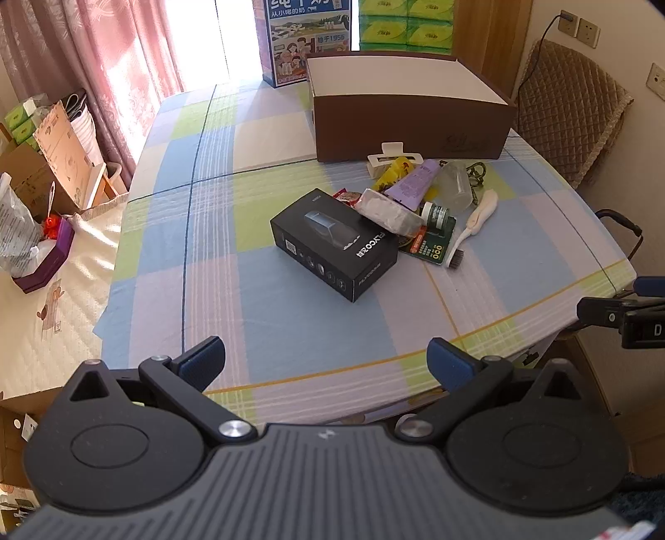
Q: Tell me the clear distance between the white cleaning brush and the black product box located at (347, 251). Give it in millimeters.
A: ~64 mm.
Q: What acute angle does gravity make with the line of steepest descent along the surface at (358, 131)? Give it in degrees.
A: ~2°.
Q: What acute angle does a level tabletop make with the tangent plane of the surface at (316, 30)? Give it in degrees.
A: ~88°.
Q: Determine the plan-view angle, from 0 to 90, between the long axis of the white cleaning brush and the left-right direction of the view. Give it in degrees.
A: ~50°.
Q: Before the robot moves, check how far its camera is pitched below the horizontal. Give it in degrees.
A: ~56°.
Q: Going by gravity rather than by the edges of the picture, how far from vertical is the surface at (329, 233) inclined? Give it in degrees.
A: ~90°.
